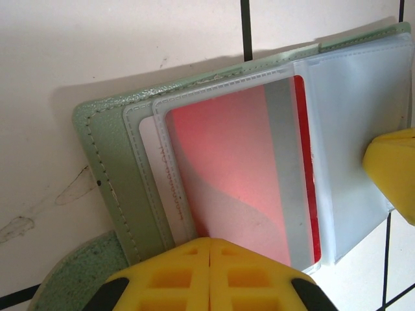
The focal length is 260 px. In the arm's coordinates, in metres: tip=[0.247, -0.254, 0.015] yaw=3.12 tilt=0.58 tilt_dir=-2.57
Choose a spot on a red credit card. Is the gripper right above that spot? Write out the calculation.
Red credit card: pixel (240, 175)
Where the gripper would land: (200, 241)
Error right in the image ~ 0.011 m
Error up in the image ~ 0.026 m
Image right, in the arm's axes = (cos(yaw), sin(yaw)) = (cos(3.12), sin(3.12)) = (-1.000, 0.022)
Image up, in the arm's axes = (-sin(yaw), cos(yaw)) = (-0.022, -1.000)
Move = error right * image right + error up * image up = 0.011 * (-1.000, 0.022) + 0.026 * (-0.022, -1.000) = (-0.012, -0.026) m
Target = tip + move = (0.247, -0.254) + (-0.012, -0.026) = (0.235, -0.280) m
Length of the move = sqrt((-0.012)**2 + (-0.026)**2) = 0.029 m
Lined up (within 0.02 m)? 0.029 >= 0.02, so no
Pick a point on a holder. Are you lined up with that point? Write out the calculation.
Holder: pixel (110, 155)
Where the gripper would land: (200, 241)
Error right in the image ~ -0.032 m
Error up in the image ~ 0.036 m
Image right, in the arm's axes = (cos(yaw), sin(yaw)) = (cos(3.12), sin(3.12)) = (-1.000, 0.022)
Image up, in the arm's axes = (-sin(yaw), cos(yaw)) = (-0.022, -1.000)
Move = error right * image right + error up * image up = -0.032 * (-1.000, 0.022) + 0.036 * (-0.022, -1.000) = (0.031, -0.037) m
Target = tip + move = (0.247, -0.254) + (0.031, -0.037) = (0.278, -0.291) m
Length of the move = sqrt(0.031**2 + (-0.037)**2) = 0.048 m
Lined up (within 0.02 m)? 0.048 >= 0.02, so no
